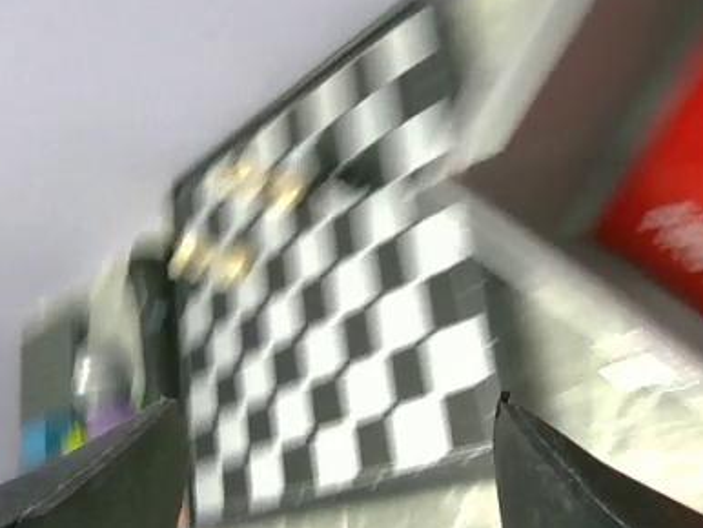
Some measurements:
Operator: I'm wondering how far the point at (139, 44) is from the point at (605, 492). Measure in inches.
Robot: ~19.3 inches
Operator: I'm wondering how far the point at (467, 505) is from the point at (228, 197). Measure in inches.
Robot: ~12.7 inches
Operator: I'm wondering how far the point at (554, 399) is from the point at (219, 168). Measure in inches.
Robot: ~14.1 inches
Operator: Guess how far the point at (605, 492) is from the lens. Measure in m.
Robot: ~0.091 metres
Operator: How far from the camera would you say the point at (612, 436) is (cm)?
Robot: ~35.2 centimetres
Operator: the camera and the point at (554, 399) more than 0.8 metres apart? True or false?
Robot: False
